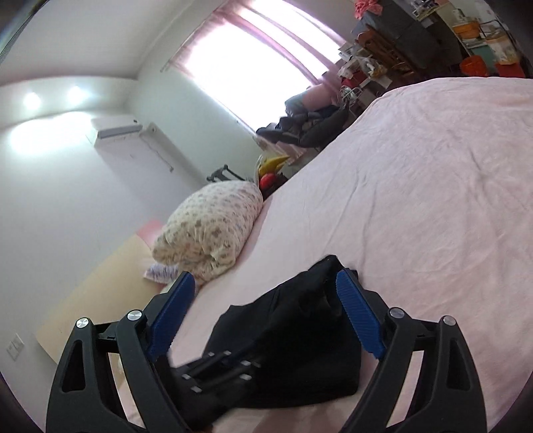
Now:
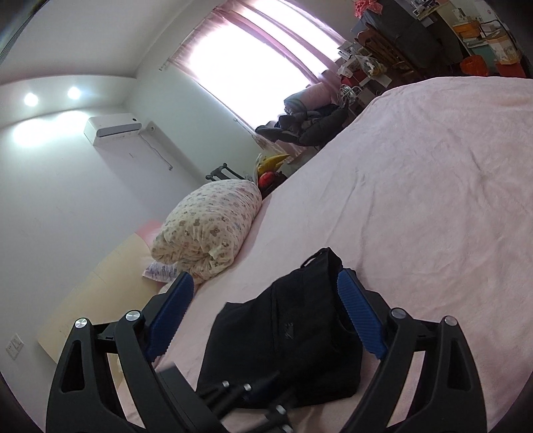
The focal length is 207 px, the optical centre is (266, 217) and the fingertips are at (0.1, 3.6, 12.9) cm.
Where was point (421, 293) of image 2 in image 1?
[422, 290]
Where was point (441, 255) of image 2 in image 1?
[442, 252]
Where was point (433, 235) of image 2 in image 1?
[434, 232]
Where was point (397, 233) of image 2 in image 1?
[398, 231]
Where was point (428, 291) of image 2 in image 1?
[429, 288]
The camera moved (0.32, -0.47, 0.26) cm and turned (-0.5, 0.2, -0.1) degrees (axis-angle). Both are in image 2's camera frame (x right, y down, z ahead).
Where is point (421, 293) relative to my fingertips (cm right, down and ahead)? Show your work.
Same point in image 1: (422, 290)
Lens distortion: too large to triangulate
Depth ~ 17.2 cm
Right of the camera ~ 17.5 cm
Down from the camera ~ 8.6 cm
From the fingertips = (right, down, depth) - fingertips = (17.5, 8.6, 17.2) - (0.1, 3.6, 12.9) = (17.4, 5.0, 4.3) cm
Would closing now pinch that exact spot? no
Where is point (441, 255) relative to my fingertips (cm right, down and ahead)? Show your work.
Same point in image 1: (442, 252)
Lens distortion: too large to triangulate
Depth ~ 17.9 cm
Right of the camera ~ 21.1 cm
Down from the camera ~ 4.6 cm
From the fingertips = (right, down, depth) - fingertips = (21.1, 4.6, 17.9) - (0.1, 3.6, 12.9) = (21.0, 1.0, 5.0) cm
Would closing now pinch that exact spot? no
